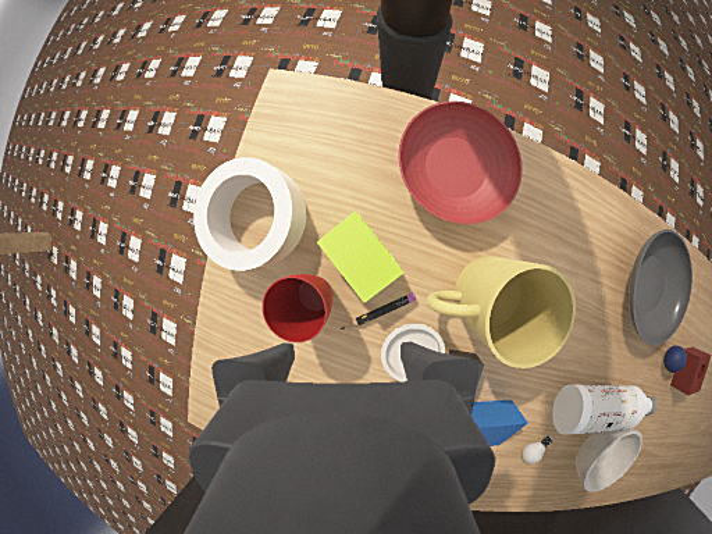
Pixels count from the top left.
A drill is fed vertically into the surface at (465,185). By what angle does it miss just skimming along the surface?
~90 degrees
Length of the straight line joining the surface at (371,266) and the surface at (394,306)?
~6.1 centimeters
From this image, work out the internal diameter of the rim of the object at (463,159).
~12.0 centimeters
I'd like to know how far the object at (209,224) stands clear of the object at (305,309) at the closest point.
~2.5 centimeters
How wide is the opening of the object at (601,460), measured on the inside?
~10.7 centimeters
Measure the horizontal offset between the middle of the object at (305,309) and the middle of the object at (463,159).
~19.8 centimeters
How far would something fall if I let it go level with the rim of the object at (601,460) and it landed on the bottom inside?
~4.4 centimeters
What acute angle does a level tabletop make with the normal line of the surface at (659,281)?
~88 degrees
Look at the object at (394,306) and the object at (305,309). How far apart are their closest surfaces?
~2.6 centimeters
